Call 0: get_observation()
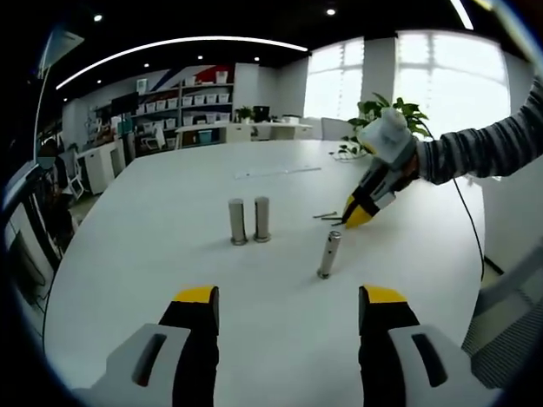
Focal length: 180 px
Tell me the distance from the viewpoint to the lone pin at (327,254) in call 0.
0.19 meters
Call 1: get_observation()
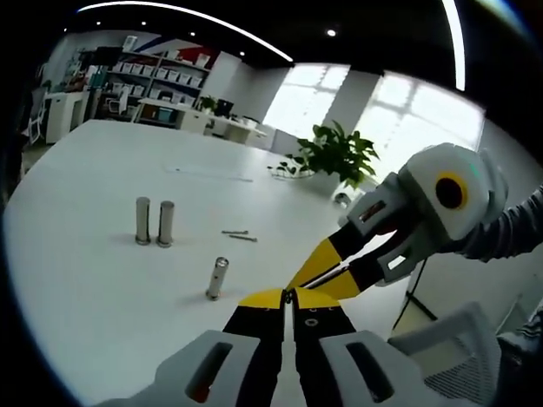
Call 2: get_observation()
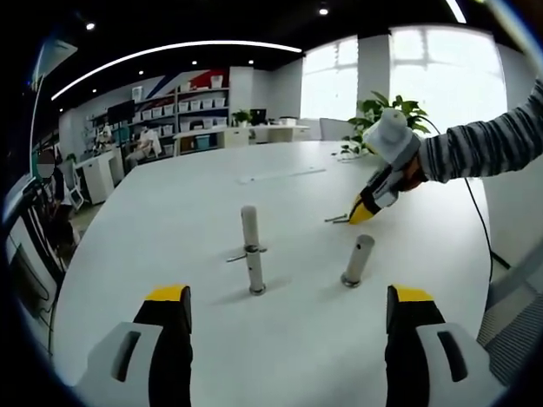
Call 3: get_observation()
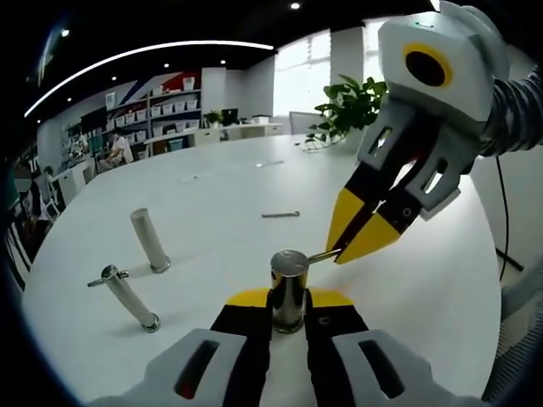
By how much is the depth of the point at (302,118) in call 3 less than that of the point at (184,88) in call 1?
2.20 meters
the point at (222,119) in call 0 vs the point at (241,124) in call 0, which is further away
the point at (222,119) in call 0
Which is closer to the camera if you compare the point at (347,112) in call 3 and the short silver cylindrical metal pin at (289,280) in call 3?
the short silver cylindrical metal pin at (289,280) in call 3
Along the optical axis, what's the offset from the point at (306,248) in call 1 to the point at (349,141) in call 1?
0.43 meters
